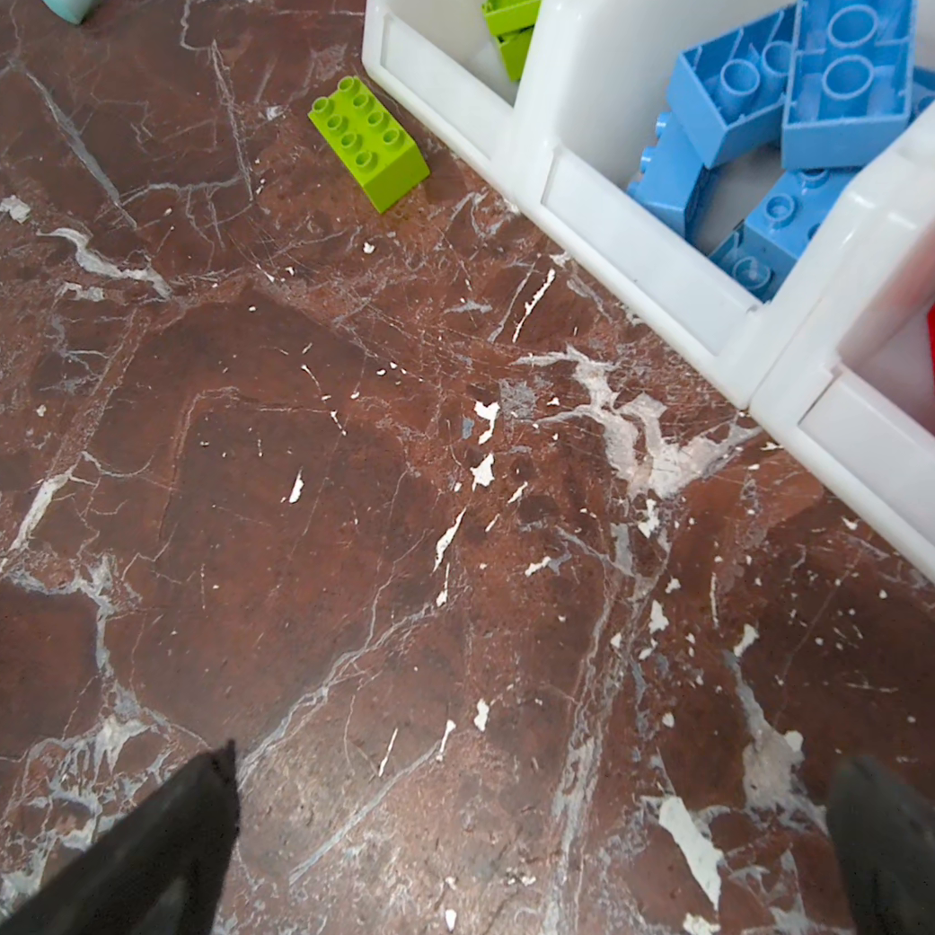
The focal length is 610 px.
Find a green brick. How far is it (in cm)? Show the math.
Pixel: (352, 119)
Edges: (342, 161), (395, 121)
Span in the image = √((395 - 342)² + (161 - 121)²) = 66 px
Real span ≈ 3.1 cm
Depth = focal length · real span / span in the image = 610 · 3.1 / 66 = 28.7 cm
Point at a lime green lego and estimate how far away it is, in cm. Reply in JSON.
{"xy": [507, 52], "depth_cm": 28.4}
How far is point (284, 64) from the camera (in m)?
0.36
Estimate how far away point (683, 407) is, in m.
0.23
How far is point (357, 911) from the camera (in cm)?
19.7
